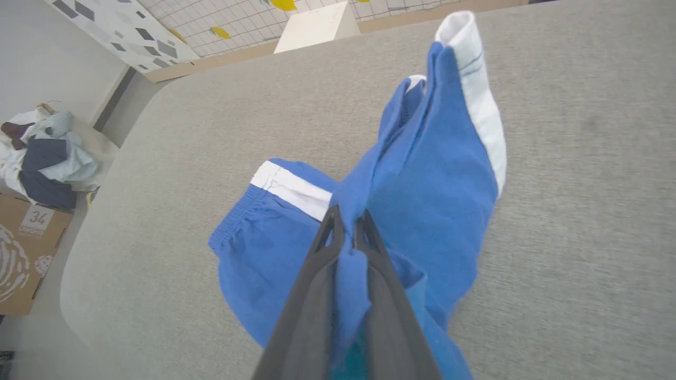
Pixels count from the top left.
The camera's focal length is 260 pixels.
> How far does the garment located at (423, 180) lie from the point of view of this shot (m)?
0.126 m
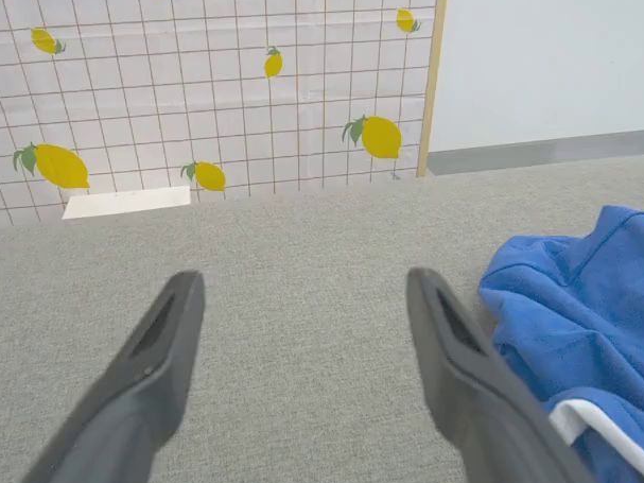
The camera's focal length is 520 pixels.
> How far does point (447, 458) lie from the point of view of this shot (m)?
0.243 m
